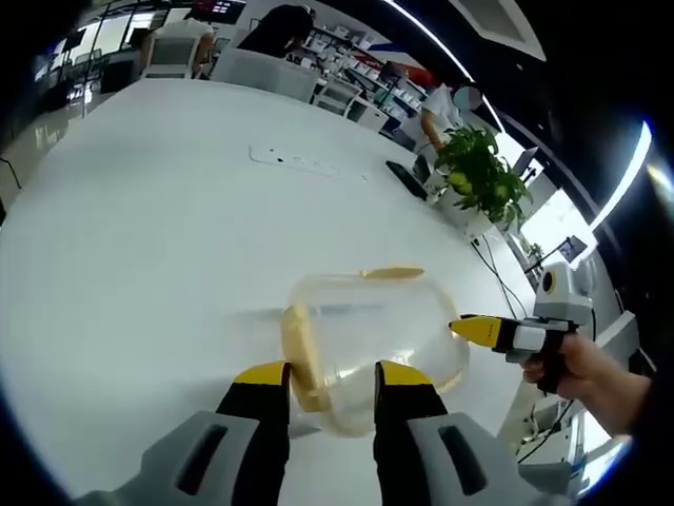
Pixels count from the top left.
the point at (298, 119) vs the point at (278, 256), which is further away
point at (298, 119)
Using depth, how far is the point at (166, 136) from the point at (481, 388)? In centimeters, please.
67.7
The point at (481, 388) vs the point at (329, 166): is the first one farther from the camera? (yes/no)
no
